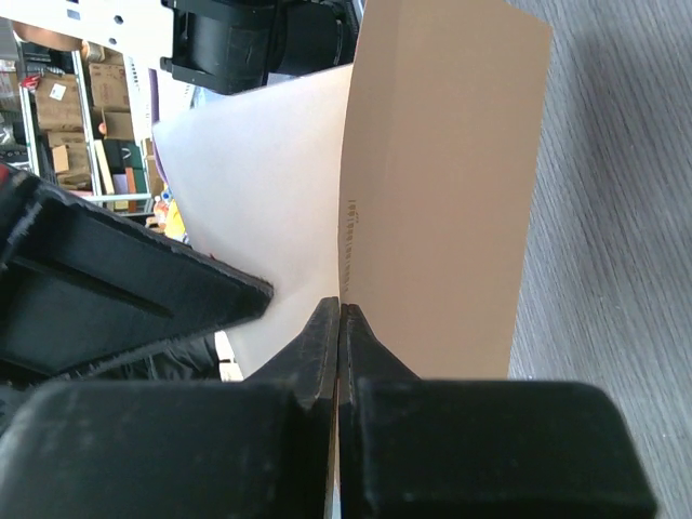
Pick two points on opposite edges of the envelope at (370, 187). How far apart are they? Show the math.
Actual size: about 15.3 cm
Endpoints: (171, 185), (532, 189)
Apparent size = sqrt((532 - 171)^2 + (189 - 185)^2) = 361 px
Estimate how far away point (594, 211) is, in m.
0.222
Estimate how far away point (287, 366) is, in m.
0.086
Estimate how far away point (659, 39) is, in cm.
18.9
